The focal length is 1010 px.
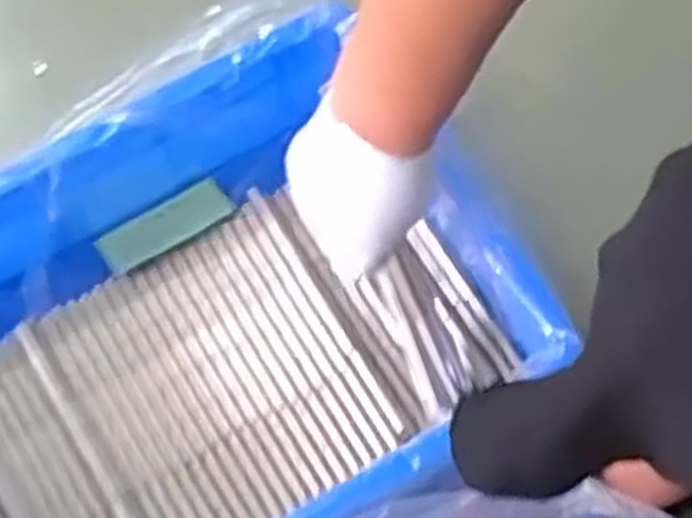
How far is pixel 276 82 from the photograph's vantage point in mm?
703

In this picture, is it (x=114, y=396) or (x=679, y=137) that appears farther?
(x=679, y=137)

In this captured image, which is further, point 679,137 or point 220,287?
point 679,137

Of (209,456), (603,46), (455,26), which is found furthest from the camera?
(603,46)

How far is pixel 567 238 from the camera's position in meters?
0.835

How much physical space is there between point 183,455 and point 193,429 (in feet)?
0.061

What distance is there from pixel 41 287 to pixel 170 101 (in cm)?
17.9

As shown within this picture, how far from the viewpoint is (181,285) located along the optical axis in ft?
2.336

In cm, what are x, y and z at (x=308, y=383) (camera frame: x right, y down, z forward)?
(-2.5, 8.4, 68.3)

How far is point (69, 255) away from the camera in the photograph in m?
0.763

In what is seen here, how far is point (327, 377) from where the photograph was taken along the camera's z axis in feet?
2.243

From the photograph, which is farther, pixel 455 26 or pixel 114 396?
pixel 114 396

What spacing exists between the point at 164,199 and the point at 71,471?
211 millimetres

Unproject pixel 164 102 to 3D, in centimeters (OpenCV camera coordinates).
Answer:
(-11.8, -10.0, 68.4)

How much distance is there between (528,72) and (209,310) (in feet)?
0.948

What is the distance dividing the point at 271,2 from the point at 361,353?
0.826 ft

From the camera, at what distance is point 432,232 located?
0.683 meters

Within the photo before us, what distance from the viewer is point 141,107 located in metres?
0.687

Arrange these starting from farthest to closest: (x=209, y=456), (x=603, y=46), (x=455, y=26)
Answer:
(x=603, y=46) → (x=209, y=456) → (x=455, y=26)

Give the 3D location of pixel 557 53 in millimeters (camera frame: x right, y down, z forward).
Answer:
(154, -147, 745)

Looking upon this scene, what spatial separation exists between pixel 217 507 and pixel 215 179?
0.801ft

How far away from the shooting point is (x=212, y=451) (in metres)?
0.668

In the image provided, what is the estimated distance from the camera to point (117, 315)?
702 millimetres
